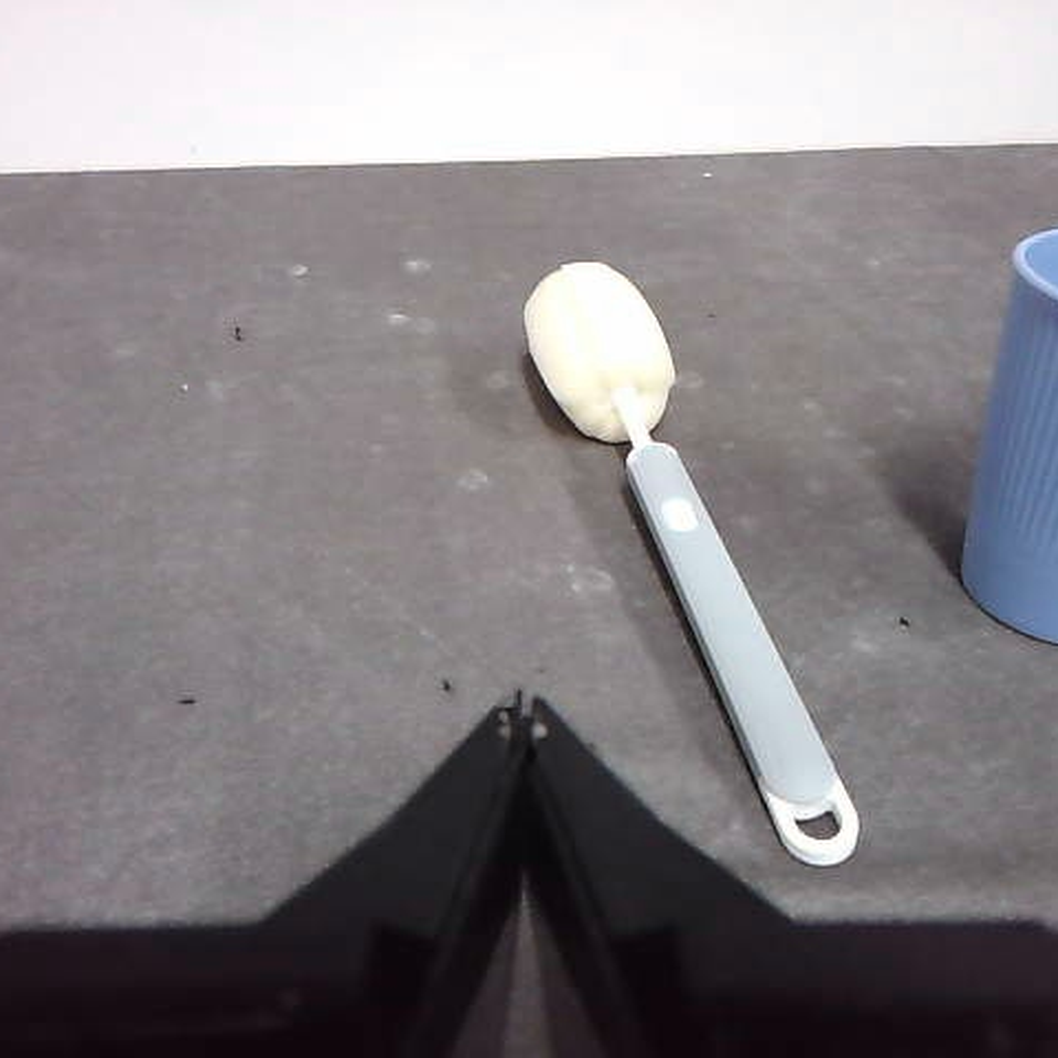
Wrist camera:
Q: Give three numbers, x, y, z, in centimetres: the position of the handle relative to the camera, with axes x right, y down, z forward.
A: (6.7, 5.7, 25.3)
